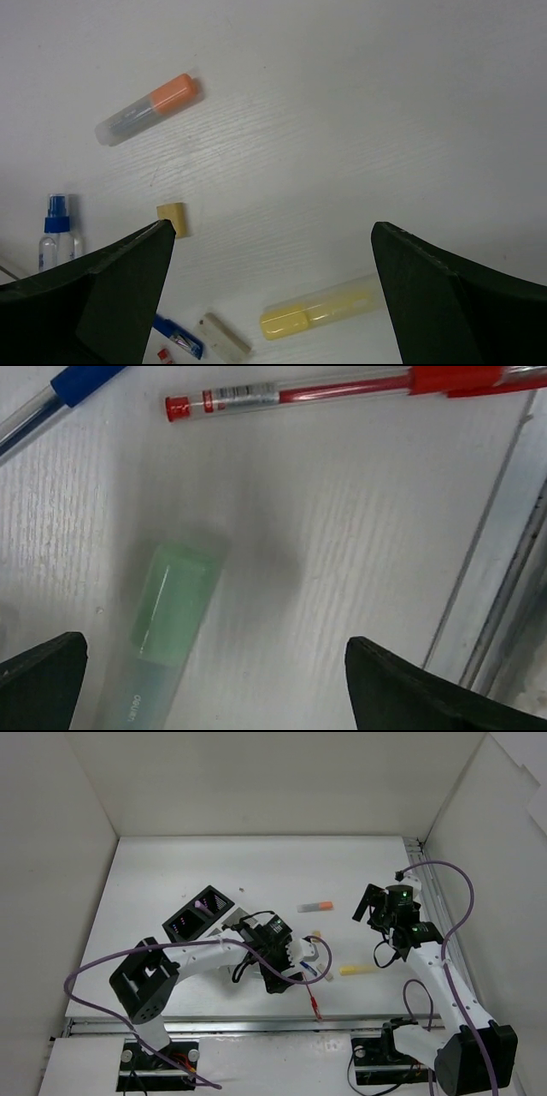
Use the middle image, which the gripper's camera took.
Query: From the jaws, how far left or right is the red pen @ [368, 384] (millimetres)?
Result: right by 52 mm
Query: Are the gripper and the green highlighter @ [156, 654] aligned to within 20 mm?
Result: no
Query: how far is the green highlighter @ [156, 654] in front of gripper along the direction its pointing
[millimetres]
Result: 12 mm
